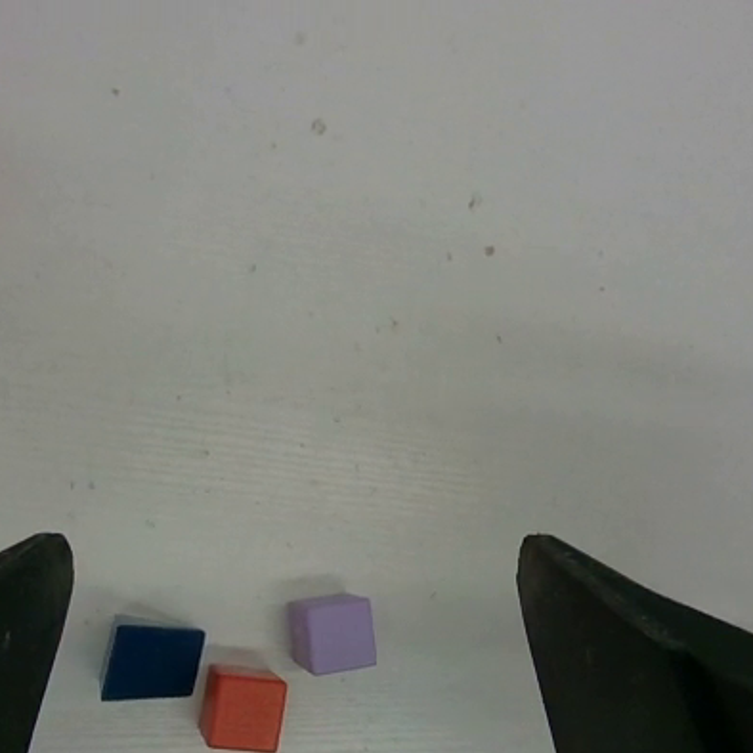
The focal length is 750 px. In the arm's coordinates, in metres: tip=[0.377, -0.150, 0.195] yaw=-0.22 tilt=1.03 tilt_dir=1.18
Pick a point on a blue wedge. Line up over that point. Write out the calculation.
Blue wedge: at (153, 660)
Going straight down, the gripper lands at: (186, 588)
Offset right in the image ≈ -0.014 m
Offset up in the image ≈ -0.029 m
Image right, in the arm's axes = (cos(yaw), sin(yaw)) = (cos(-0.22), sin(-0.22)) = (0.976, -0.218)
Image up, in the arm's axes = (-sin(yaw), cos(yaw)) = (0.218, 0.976)
Move = offset right · image right + offset up · image up = -0.014 · (0.976, -0.218) + (-0.029) · (0.218, 0.976) = (-0.020, -0.025) m
Target = tip + move = (0.377, -0.150) + (-0.020, -0.025) = (0.357, -0.175) m
Length of the move = √((-0.020)² + (-0.025)²) = 0.032 m
Lined up before moving (within 0.02 m)? 0.032 ≥ 0.02, so no
